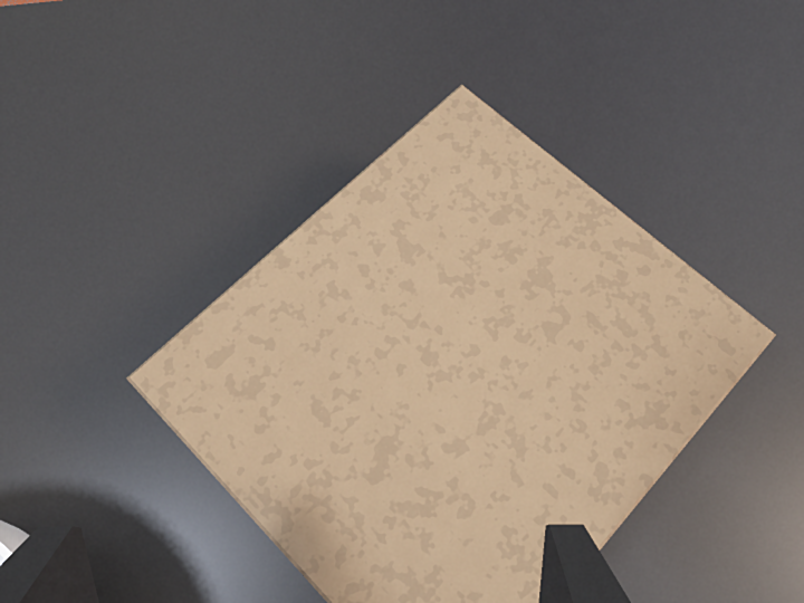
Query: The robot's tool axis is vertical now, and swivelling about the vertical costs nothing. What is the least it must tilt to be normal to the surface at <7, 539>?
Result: 89 deg
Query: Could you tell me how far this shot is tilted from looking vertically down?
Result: 19 deg
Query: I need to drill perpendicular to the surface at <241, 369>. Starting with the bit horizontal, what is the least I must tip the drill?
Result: 90 deg
